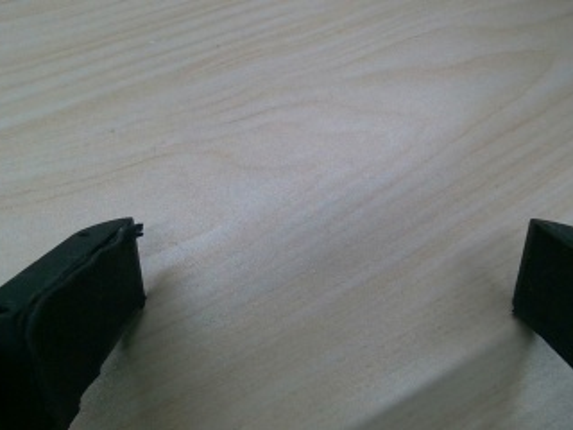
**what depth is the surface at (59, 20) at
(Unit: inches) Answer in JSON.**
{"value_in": 6}

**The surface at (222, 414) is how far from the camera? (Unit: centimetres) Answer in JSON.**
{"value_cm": 9}

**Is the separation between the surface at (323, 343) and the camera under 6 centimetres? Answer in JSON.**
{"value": false}

